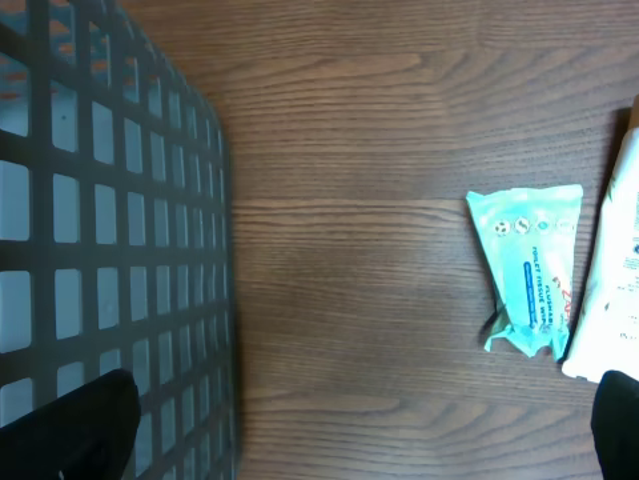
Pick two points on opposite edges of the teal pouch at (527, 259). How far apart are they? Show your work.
True span ≈ 12.3 cm
Edges: (524, 188), (533, 355)
Span in the image = √((533 − 524)² + (355 − 188)²) = 167 px
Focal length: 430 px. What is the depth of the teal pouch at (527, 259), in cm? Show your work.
Distance = focal length × true span ÷ span in the image = 430 × 12.3 ÷ 167 = 31.7 cm
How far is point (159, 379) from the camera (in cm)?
22.9
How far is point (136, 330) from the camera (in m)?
0.21
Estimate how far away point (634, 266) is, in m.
0.30
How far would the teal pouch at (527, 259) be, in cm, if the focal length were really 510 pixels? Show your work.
Distance = focal length × true span ÷ span in the image = 510 × 12.3 ÷ 167 = 37.6 cm
